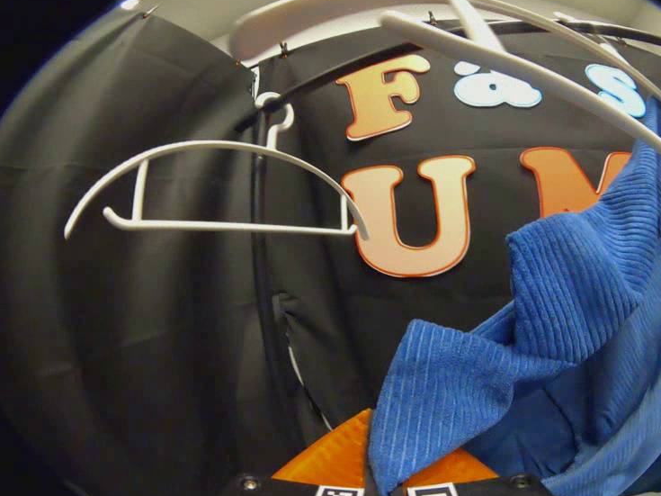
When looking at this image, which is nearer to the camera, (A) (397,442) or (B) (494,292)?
(A) (397,442)

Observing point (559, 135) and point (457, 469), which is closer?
point (457, 469)

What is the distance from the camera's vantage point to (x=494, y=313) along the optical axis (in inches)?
22.03

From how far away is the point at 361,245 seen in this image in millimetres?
721

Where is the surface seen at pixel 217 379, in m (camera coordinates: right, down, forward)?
(-0.290, 0.344, 0.590)

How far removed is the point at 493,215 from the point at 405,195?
21.4 cm

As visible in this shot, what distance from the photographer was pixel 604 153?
0.403 metres

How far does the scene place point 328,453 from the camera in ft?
0.282

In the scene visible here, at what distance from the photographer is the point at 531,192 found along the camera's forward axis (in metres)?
0.505

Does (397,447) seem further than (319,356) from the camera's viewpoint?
No

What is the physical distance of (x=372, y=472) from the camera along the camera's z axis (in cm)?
7.1

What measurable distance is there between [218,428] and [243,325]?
319mm

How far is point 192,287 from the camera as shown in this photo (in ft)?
2.009

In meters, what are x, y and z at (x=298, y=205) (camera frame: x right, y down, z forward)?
(-0.096, -0.138, 0.817)

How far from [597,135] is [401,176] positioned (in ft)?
1.733

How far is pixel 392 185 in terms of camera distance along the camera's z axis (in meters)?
0.672

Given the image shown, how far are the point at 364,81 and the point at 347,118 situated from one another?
0.497 ft

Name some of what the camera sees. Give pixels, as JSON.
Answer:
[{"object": "empty hanger", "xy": [208, 182]}, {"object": "white hanger", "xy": [550, 69]}, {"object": "blue garment", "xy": [576, 339]}]
